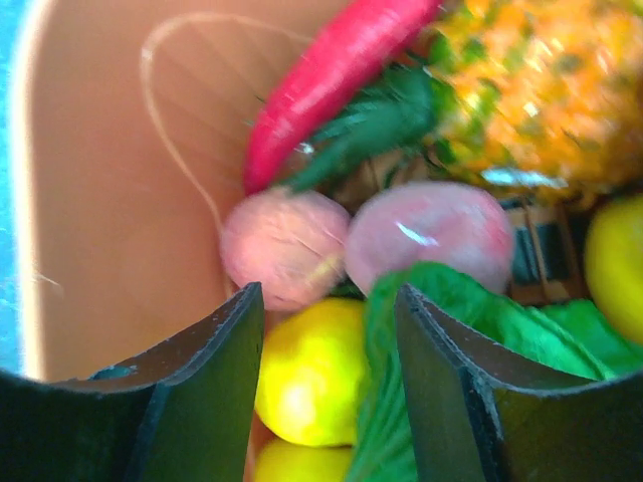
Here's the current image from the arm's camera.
**Question:** Could you estimate how far the spot at pixel (335, 437) is from the camera (cm)?
**Answer:** 19.1cm.

**Question:** What's the camera-distance offset of the spot at pixel (269, 299) beyond the spot at pixel (226, 350) (cm)?
**Answer:** 11.6cm.

**Question:** How far is the spot at pixel (348, 229) to the spot at pixel (6, 444) (cm)?
**Answer:** 17.8cm.

**Question:** So how far away from us is the spot at pixel (433, 116) in this picture (cm)?
**Answer:** 18.3cm.

**Question:** How far from the camera would you say the spot at pixel (348, 229) is (cm)?
**Answer:** 21.0cm.

**Question:** Compute the norm of the vector from the spot at pixel (335, 437) to the spot at pixel (226, 350). (in cm)
**Answer:** 11.6cm.

**Question:** Next: the spot at pixel (95, 97) or the spot at pixel (6, 444), which is closer to the camera?
**Answer:** The spot at pixel (6, 444).

